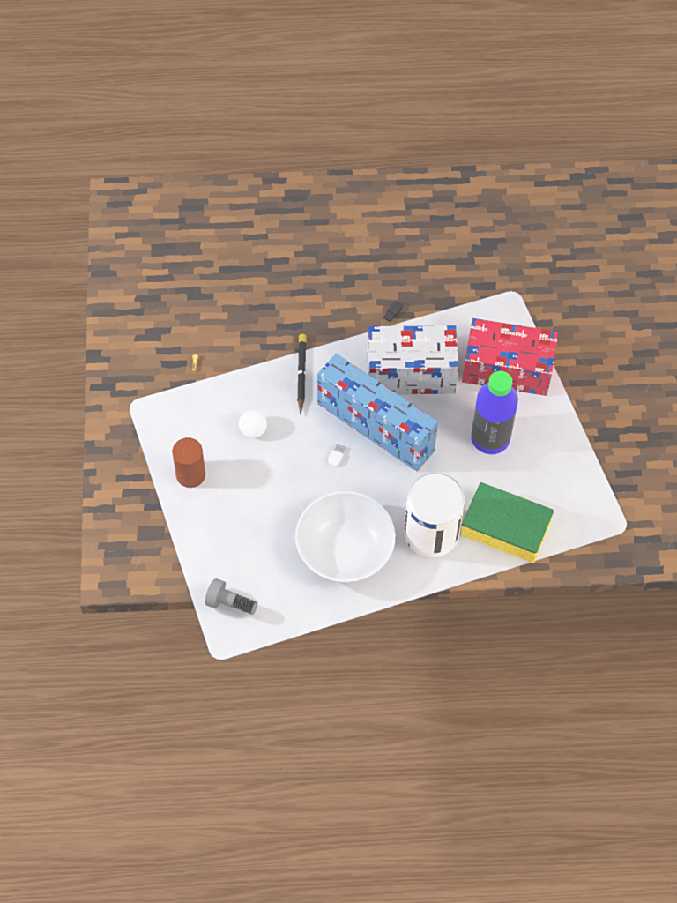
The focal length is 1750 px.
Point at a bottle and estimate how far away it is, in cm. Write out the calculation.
Pixel: (494, 414)
Edges: (475, 409), (515, 416)
Apparent span = √((515 − 475)² + (416 − 409)²) = 41 px
Physical span ≈ 5.2 cm
Distance = focal length × physical span ÷ apparent span = 1750 × 5.2 ÷ 41 = 222.0 cm
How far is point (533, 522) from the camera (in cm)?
231.7
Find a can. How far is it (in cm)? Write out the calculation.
Pixel: (434, 514)
Edges: (405, 511), (461, 518)
Apparent span = √((461 − 405)² + (518 − 511)²) = 56 px
Physical span ≈ 7.3 cm
Distance = focal length × physical span ÷ apparent span = 1750 × 7.3 ÷ 56 = 228.1 cm
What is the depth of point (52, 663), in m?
2.934
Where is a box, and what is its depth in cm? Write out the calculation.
Pixel: (376, 412)
Edges: (318, 373), (434, 451)
Apparent span = √((434 − 318)² + (451 − 373)²) = 140 px
Physical span ≈ 19.0 cm
Distance = focal length × physical span ÷ apparent span = 1750 × 19.0 ÷ 140 = 237.5 cm
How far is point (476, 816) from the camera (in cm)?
281.8
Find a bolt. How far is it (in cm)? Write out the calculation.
Pixel: (227, 598)
Edges: (207, 590), (255, 609)
Apparent span = √((255 − 207)² + (609 − 590)²) = 52 px
Physical span ≈ 6.7 cm
Distance = focal length × physical span ÷ apparent span = 1750 × 6.7 ÷ 52 = 225.5 cm
